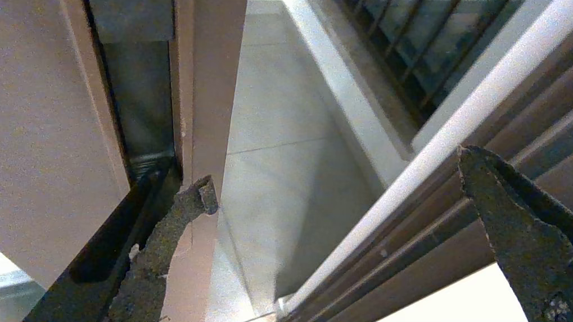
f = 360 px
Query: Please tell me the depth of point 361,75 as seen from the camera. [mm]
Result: approximately 1437 millimetres
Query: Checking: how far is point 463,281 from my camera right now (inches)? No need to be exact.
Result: approximately 17 inches
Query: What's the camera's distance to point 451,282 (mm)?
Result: approximately 450 millimetres
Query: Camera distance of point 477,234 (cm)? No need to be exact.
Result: approximately 39 centimetres
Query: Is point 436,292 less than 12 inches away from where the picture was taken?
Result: no
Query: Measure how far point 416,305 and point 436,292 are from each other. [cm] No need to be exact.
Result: approximately 6 centimetres
